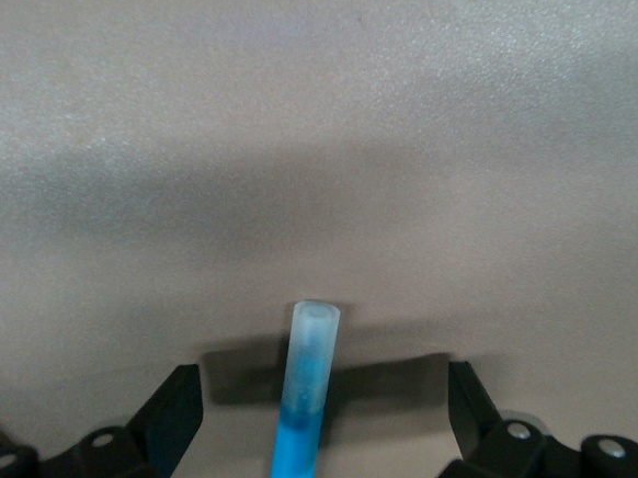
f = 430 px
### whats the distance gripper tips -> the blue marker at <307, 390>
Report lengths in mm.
25mm, roughly.

